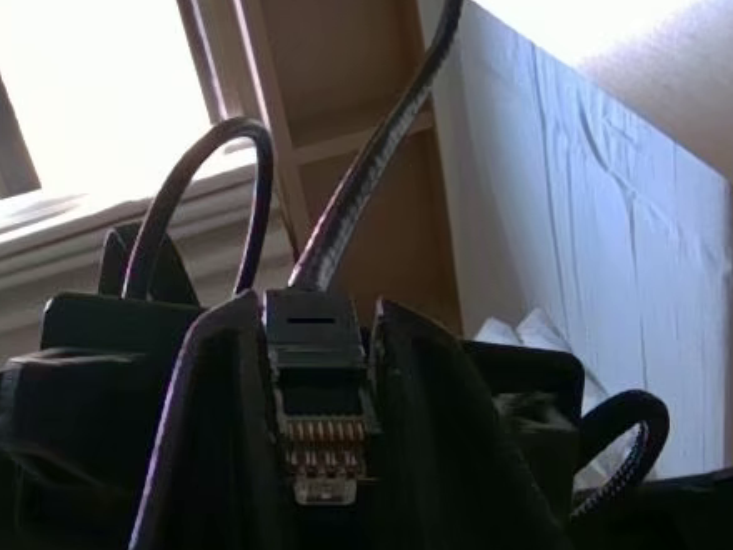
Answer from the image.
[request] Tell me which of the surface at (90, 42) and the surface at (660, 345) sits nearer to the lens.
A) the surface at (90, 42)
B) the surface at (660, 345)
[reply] B) the surface at (660, 345)
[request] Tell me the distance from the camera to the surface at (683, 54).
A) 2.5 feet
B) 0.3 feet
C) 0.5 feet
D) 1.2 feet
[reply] A) 2.5 feet
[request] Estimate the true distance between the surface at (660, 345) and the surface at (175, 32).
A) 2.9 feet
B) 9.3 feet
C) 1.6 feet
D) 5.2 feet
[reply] D) 5.2 feet
